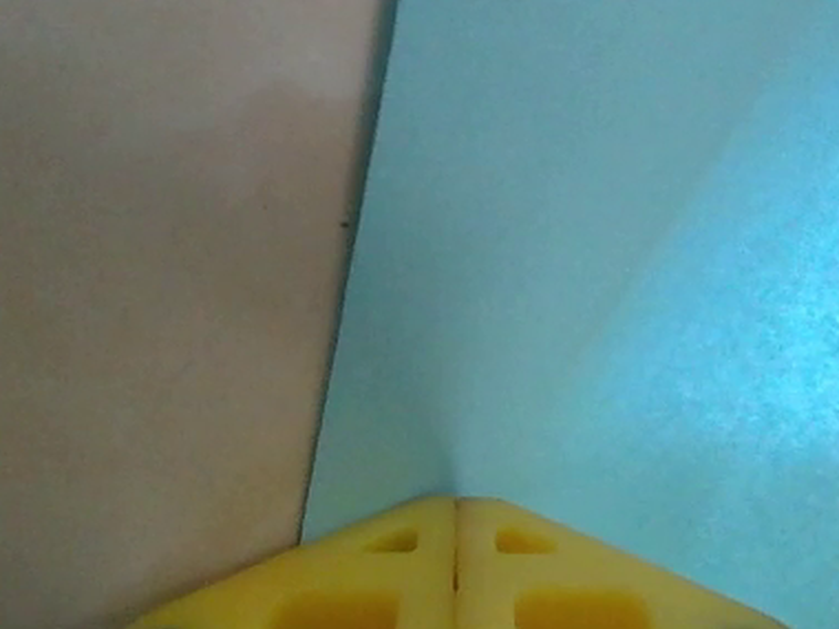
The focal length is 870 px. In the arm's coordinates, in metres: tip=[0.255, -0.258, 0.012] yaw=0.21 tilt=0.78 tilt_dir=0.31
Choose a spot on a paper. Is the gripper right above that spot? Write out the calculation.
Paper: pixel (650, 316)
Going straight down, the gripper lands at: (443, 535)
Error right in the image ≈ 0.034 m
Error up in the image ≈ 0.015 m
Image right, in the arm's axes = (cos(yaw), sin(yaw)) = (cos(0.21), sin(0.21)) = (0.978, 0.208)
Image up, in the arm's axes = (-sin(yaw), cos(yaw)) = (-0.208, 0.978)
Move = error right · image right + error up · image up = 0.034 · (0.978, 0.208) + 0.015 · (-0.208, 0.978) = (0.030, 0.022) m
New position = tip + move = (0.255, -0.258) + (0.030, 0.022) = (0.285, -0.236) m
Length of the move = √(0.030² + 0.022²) = 0.037 m
Lined up (within 0.02 m)? 0.037 ≥ 0.02, so no
